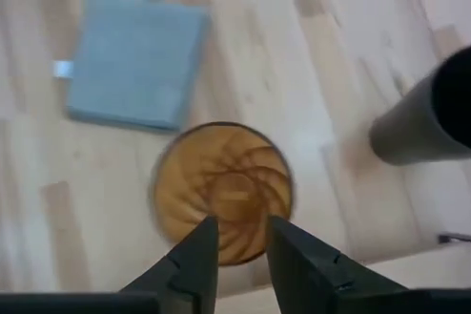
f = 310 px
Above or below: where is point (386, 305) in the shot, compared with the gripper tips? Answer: Below
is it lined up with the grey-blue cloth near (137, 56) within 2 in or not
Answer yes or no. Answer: No
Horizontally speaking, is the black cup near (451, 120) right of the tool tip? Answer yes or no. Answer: Yes
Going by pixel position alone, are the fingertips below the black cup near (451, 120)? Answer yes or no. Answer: Yes
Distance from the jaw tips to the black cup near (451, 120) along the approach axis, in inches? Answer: 7.1 in
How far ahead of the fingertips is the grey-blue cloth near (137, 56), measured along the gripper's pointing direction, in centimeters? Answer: 29.1 cm
